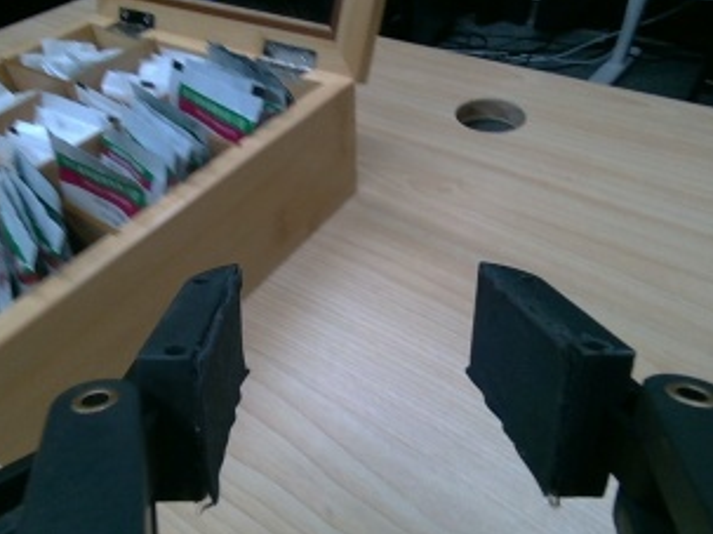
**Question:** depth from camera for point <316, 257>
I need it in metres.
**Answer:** 0.283 m

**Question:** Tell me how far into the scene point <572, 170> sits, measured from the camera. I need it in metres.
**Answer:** 0.334 m

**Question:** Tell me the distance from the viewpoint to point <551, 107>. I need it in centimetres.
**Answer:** 38.8 cm

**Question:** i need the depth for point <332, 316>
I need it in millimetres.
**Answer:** 254 mm

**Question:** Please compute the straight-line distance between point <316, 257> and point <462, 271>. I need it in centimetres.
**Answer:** 7.8 cm

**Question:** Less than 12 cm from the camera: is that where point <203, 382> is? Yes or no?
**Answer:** yes

